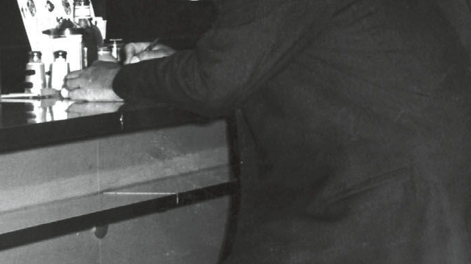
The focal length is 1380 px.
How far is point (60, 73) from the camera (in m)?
3.48
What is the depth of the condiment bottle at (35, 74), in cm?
342.0
